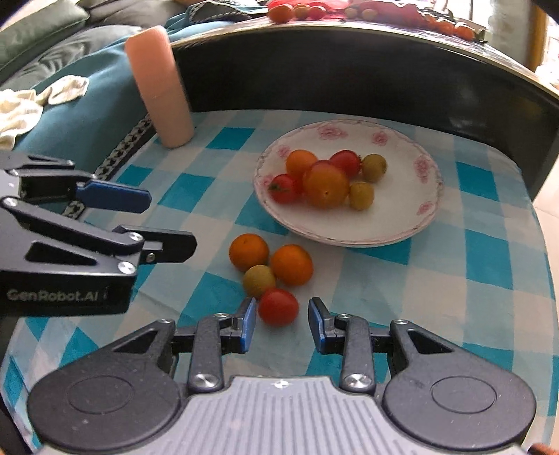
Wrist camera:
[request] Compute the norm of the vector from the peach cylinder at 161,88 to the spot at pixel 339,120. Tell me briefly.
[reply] Somewhere around 9.3 in.
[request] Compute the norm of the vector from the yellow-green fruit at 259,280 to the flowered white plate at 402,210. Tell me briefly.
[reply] Somewhere around 5.7 in.
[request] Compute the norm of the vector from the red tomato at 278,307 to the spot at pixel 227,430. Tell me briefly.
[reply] Somewhere around 5.4 in.
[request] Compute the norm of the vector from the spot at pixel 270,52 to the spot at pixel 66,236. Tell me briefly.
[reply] Somewhere around 13.3 in.
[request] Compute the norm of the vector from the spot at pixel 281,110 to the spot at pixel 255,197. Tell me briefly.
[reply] Somewhere around 7.4 in.
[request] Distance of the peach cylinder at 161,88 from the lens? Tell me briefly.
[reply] 10.9 in from the camera.
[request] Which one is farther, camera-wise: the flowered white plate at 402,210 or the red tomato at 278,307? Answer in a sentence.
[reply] It's the flowered white plate.
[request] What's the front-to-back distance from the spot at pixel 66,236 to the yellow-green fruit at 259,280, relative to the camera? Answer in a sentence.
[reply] The yellow-green fruit at 259,280 is farther by 4.5 in.
